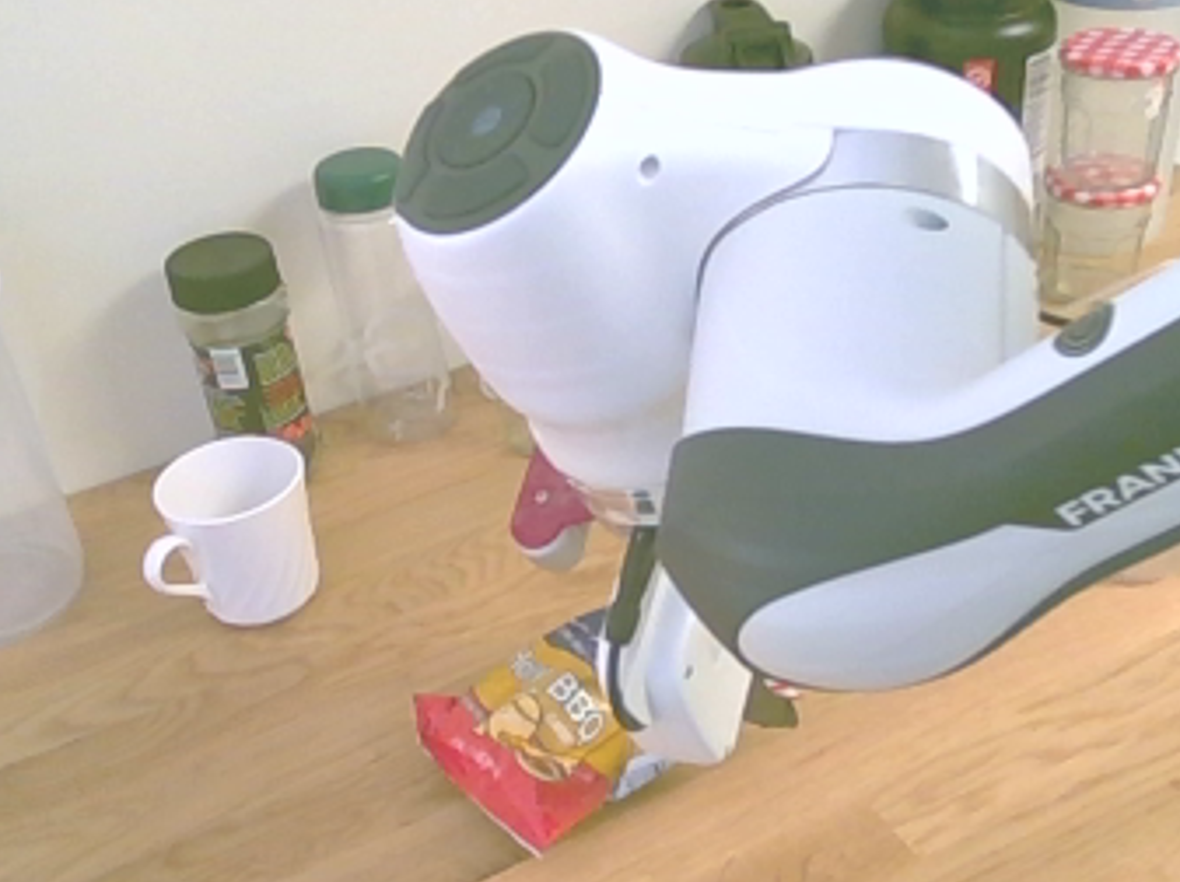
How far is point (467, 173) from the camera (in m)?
0.371
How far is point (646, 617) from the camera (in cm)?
48.6
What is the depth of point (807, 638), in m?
0.340
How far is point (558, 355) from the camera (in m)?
0.394
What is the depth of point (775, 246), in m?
0.363
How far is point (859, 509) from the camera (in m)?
0.314
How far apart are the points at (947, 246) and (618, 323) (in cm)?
9.4
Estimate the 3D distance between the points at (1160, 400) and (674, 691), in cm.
24.5
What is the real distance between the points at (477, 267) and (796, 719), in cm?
32.6
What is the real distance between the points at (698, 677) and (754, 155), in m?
0.204
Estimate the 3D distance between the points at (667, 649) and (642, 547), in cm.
3.7
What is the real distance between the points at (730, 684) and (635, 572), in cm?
7.4
